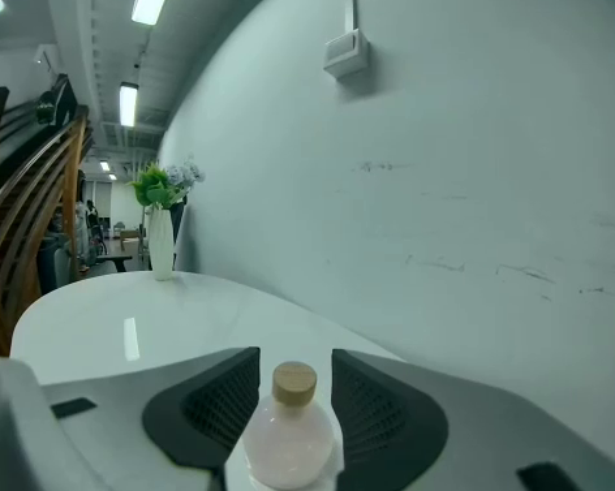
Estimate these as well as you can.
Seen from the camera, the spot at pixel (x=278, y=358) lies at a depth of 26.7 centimeters.
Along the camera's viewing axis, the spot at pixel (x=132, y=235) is 497.6 centimeters out.
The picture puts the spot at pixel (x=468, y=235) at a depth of 23.8 centimeters.
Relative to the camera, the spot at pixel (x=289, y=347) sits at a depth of 30.0 centimeters.
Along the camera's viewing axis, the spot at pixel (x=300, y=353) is 28.6 centimeters out.
